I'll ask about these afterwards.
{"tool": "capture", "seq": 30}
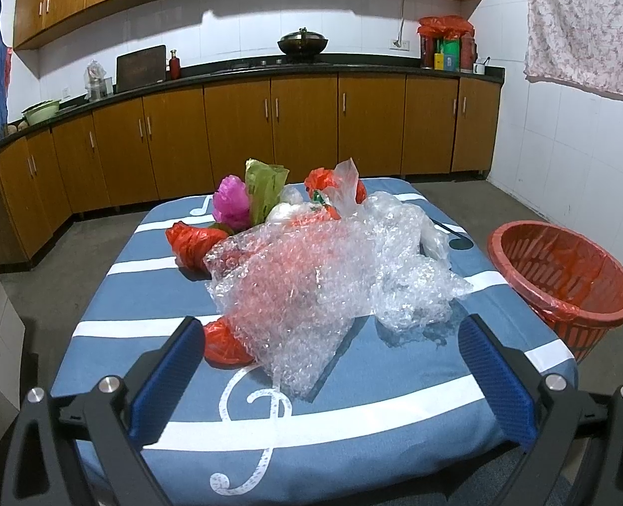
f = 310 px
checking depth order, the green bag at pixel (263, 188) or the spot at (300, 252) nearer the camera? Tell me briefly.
The spot at (300, 252) is the nearer one.
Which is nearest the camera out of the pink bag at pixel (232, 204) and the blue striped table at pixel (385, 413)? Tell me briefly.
The closer one is the blue striped table.
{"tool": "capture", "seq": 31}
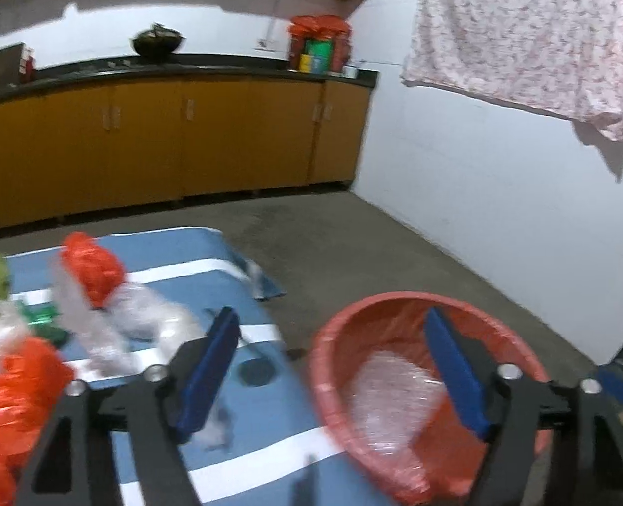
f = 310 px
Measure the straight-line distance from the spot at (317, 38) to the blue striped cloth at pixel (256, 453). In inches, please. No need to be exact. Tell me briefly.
approx 86 in
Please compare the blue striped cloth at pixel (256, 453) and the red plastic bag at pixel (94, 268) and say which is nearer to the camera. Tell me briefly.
The blue striped cloth is closest.
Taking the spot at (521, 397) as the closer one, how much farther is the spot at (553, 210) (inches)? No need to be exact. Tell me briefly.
About 36 in further away.
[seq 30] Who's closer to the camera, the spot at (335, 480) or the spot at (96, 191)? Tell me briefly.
The nearer one is the spot at (335, 480).
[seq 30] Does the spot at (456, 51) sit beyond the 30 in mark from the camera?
yes
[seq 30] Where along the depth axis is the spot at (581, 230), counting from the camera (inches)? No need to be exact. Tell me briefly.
Around 46 in.
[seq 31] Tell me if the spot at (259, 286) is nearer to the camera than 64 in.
yes
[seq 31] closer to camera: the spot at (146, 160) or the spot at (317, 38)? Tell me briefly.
the spot at (146, 160)
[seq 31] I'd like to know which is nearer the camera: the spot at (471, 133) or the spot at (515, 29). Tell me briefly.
The spot at (515, 29), by the look of it.
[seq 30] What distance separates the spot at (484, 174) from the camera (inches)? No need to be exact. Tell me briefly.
I'd say 78 in.
